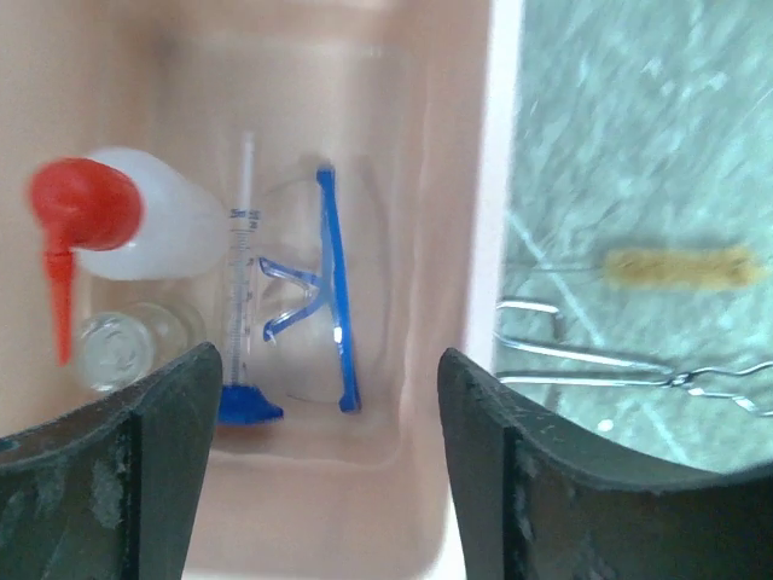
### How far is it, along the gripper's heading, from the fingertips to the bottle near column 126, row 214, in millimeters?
73 millimeters.

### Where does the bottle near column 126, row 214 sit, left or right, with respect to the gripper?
Left.

